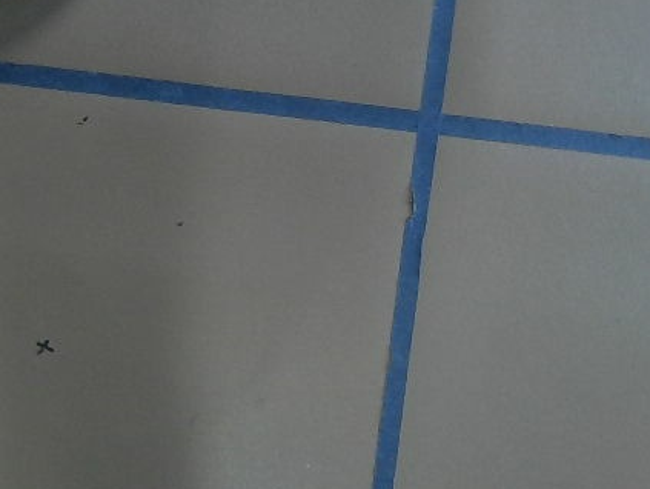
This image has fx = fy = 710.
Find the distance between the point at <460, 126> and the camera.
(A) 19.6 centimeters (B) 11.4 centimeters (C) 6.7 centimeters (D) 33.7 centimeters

D

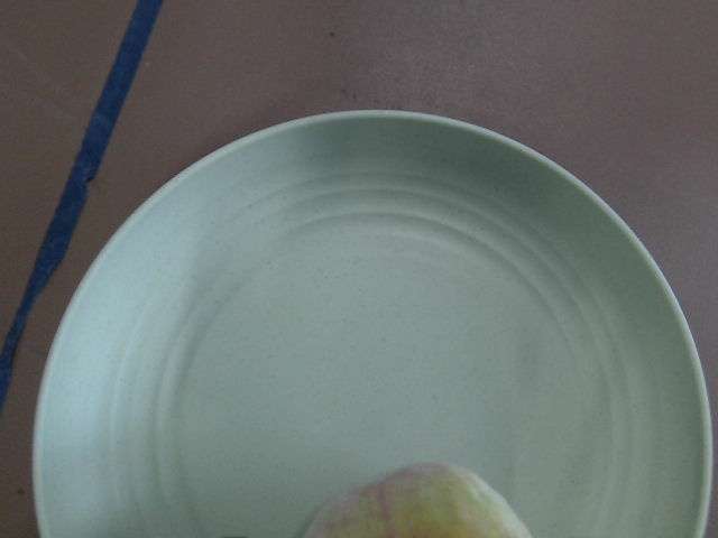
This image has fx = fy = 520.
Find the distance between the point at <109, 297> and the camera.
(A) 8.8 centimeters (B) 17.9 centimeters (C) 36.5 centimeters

B

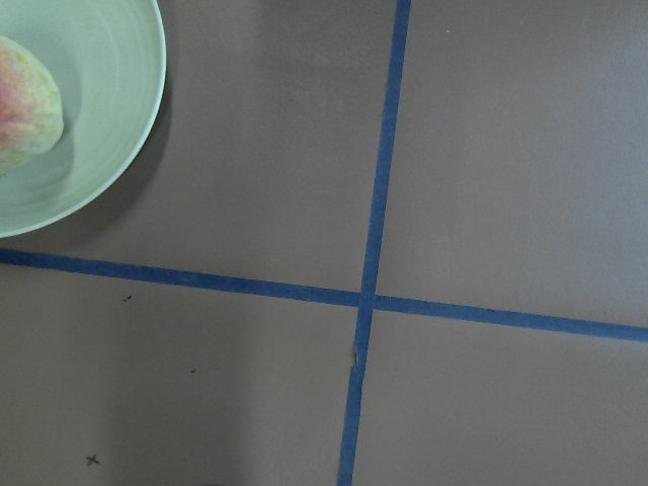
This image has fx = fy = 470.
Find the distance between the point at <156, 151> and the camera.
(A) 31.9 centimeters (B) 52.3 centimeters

A

